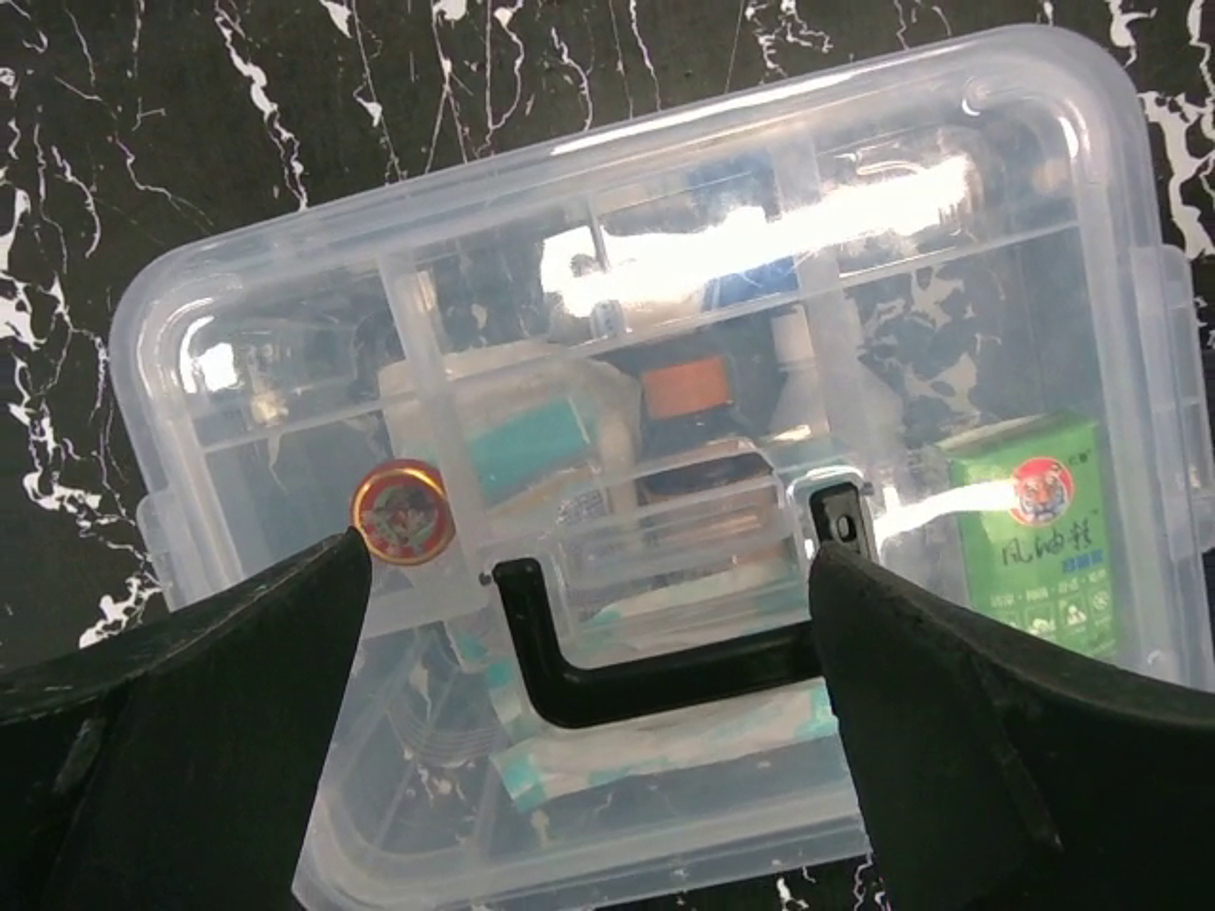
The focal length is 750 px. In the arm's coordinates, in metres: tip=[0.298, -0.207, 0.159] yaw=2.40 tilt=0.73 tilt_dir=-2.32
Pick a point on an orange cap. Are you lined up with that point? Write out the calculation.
Orange cap: pixel (690, 388)
Spot straight below the gripper: (586, 541)
Error right in the image: about 0.022 m
Error up in the image: about 0.032 m
Image right, in the arm's axes = (cos(yaw), sin(yaw)) = (cos(2.40), sin(2.40)) = (-0.737, 0.675)
Image up, in the arm's axes = (-sin(yaw), cos(yaw)) = (-0.675, -0.737)
Move = error right * image right + error up * image up = 0.022 * (-0.737, 0.675) + 0.032 * (-0.675, -0.737) = (-0.038, -0.009) m
Target = tip + move = (0.298, -0.207) + (-0.038, -0.009) = (0.260, -0.216) m
Length of the move = sqrt((-0.038)^2 + (-0.009)^2) = 0.039 m
Lined up (within 0.02 m)? 0.039 >= 0.02, so no
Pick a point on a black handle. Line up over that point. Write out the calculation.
Black handle: pixel (572, 697)
Spot straight below the gripper: (586, 541)
Error right in the image: about -0.004 m
Error up in the image: about -0.036 m
Image right, in the arm's axes = (cos(yaw), sin(yaw)) = (cos(2.40), sin(2.40)) = (-0.737, 0.675)
Image up, in the arm's axes = (-sin(yaw), cos(yaw)) = (-0.675, -0.737)
Move = error right * image right + error up * image up = -0.004 * (-0.737, 0.675) + (-0.036) * (-0.675, -0.737) = (0.027, 0.024) m
Target = tip + move = (0.298, -0.207) + (0.027, 0.024) = (0.325, -0.183) m
Length of the move = sqrt(0.027^2 + 0.024^2) = 0.036 m
Lined up before moving (within 0.02 m)? 0.036 >= 0.02, so no
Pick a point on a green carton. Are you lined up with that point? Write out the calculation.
Green carton: pixel (1035, 555)
Spot straight below the gripper: (586, 541)
Error right in the image: about 0.098 m
Error up in the image: about -0.004 m
Image right, in the arm's axes = (cos(yaw), sin(yaw)) = (cos(2.40), sin(2.40)) = (-0.737, 0.675)
Image up, in the arm's axes = (-sin(yaw), cos(yaw)) = (-0.675, -0.737)
Move = error right * image right + error up * image up = 0.098 * (-0.737, 0.675) + (-0.004) * (-0.675, -0.737) = (-0.070, 0.069) m
Target = tip + move = (0.298, -0.207) + (-0.070, 0.069) = (0.228, -0.138) m
Length of the move = sqrt((-0.070)^2 + 0.069^2) = 0.098 m
Lined up (within 0.02 m)? 0.098 >= 0.02, so no
